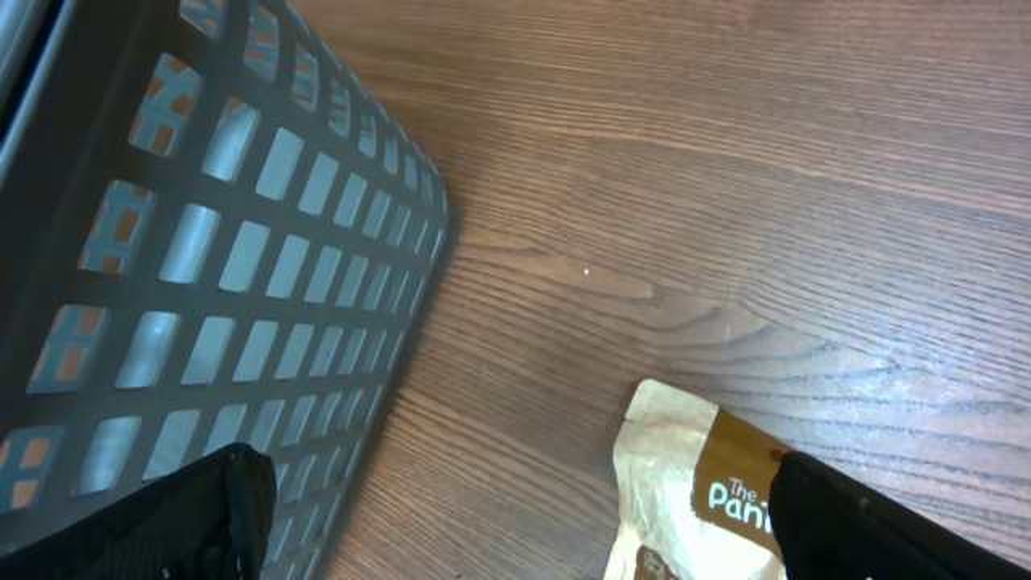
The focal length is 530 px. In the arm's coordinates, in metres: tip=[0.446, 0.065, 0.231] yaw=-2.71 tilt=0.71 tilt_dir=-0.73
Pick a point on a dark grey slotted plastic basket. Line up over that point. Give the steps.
Dark grey slotted plastic basket: pixel (231, 224)
Where the gripper would land: (634, 417)
Gap right in the image ≈ -0.112 m
Gap up in the image ≈ 0.069 m
Image right, in the arm's axes = (cos(yaw), sin(yaw)) = (cos(-2.71), sin(-2.71)) = (-0.908, -0.418)
Image up, in the arm's axes = (-sin(yaw), cos(yaw)) = (0.418, -0.908)
Move = gap right × image right + gap up × image up = -0.112 × (-0.908, -0.418) + 0.069 × (0.418, -0.908) = (0.131, -0.016) m
New position = tip + move = (0.446, 0.065) + (0.131, -0.016) = (0.577, 0.049) m
Distance to move = √(0.131² + (-0.016)²) = 0.132 m
Lined up before moving (within 0.02 m)? 0.132 ≥ 0.02, so no
